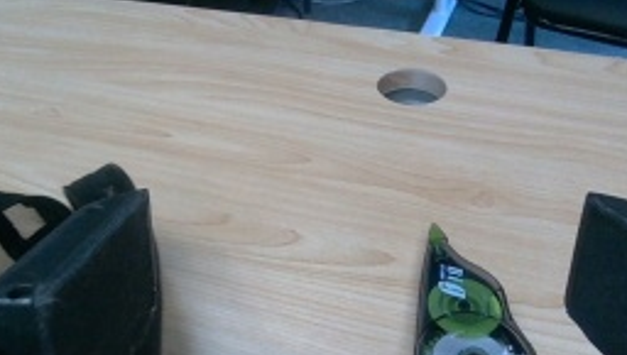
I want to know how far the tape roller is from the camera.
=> 21.6 centimeters.
